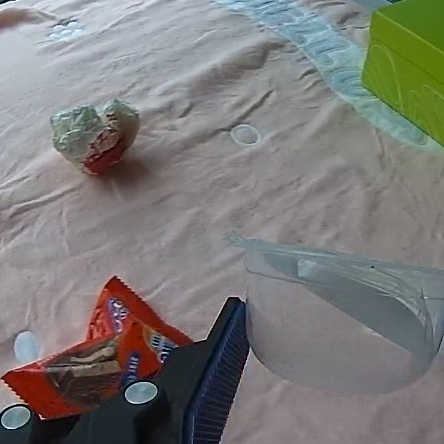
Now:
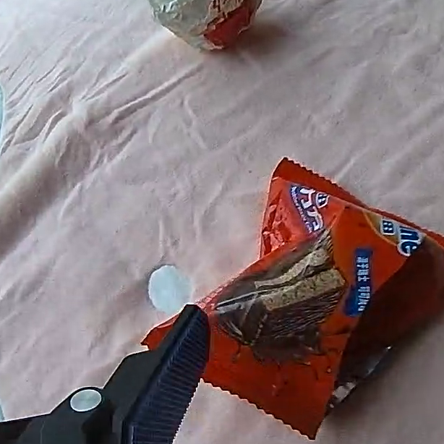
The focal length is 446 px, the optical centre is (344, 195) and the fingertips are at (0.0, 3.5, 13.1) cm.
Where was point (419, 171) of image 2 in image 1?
[208, 302]
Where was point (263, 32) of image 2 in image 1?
[130, 166]
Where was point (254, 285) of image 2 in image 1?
[70, 359]
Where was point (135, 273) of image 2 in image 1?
[8, 332]
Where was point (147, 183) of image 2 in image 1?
[26, 269]
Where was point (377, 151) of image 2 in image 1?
[182, 282]
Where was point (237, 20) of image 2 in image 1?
[110, 156]
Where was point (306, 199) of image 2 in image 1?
[116, 310]
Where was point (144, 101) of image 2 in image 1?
[36, 204]
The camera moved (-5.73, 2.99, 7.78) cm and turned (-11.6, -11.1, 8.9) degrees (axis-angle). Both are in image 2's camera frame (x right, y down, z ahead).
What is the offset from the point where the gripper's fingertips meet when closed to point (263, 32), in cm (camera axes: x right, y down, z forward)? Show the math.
Match in image 1: (130, 166)
Lens distortion: too large to triangulate
Estimated depth ≈ 24.6 cm
Right of the camera ≈ -4.7 cm
Down from the camera ≈ -9.6 cm
Offset = (right, down, depth) - fingertips = (-4.7, -9.6, 24.6) - (0.0, 3.5, 13.1) = (-4.7, -13.1, 11.5) cm
Between the fingers? no
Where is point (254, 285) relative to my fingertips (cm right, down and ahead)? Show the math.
Match in image 1: (70, 359)
Lens distortion: too large to triangulate
Estimated depth ≈ 13.7 cm
Right of the camera = (x - centre x) × depth / focal length = (254 - 344) × 13.7 / 446 = -2.8 cm
Down from the camera = (y - centre y) × depth / focal length = (285 - 195) × 13.7 / 446 = 2.8 cm
Offset = (right, down, depth) - fingertips = (-2.8, 2.8, 13.7) - (0.0, 3.5, 13.1) = (-2.8, -0.7, 0.6) cm
Between the fingers? maybe
